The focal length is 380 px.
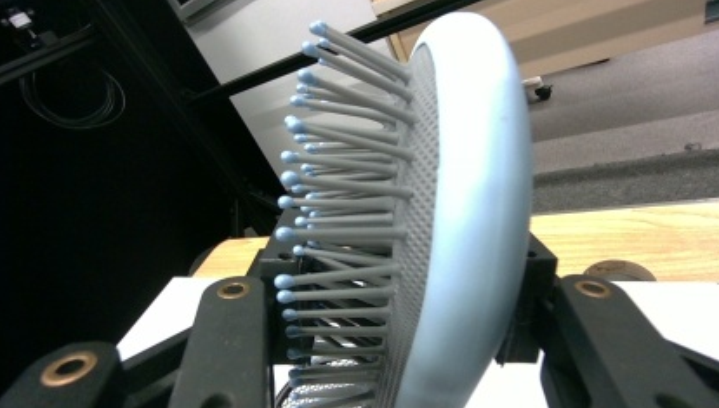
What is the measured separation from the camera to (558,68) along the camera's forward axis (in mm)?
1168

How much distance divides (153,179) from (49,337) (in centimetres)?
57.8

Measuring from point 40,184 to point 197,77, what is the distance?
0.584m

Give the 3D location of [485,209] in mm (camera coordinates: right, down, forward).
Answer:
(21, 1, 62)

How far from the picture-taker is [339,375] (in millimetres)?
90

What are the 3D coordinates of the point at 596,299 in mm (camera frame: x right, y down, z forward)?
(47, 19, 75)

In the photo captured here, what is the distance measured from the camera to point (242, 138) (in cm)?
143.1

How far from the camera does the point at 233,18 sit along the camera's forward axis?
1.354 m

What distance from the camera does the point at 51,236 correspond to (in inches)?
44.89

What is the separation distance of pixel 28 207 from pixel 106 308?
0.394 m

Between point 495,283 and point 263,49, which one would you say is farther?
point 263,49

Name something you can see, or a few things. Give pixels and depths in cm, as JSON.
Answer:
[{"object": "pale blue hairbrush", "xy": [461, 210], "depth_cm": 6.4}]

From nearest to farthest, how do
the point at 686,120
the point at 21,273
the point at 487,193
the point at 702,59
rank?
the point at 487,193 → the point at 21,273 → the point at 686,120 → the point at 702,59

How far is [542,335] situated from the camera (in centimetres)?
8.2

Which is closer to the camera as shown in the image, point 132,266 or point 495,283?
point 495,283

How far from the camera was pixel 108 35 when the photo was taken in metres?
1.183

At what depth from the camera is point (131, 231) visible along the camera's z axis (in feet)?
4.326

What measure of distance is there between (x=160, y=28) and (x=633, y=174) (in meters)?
1.588
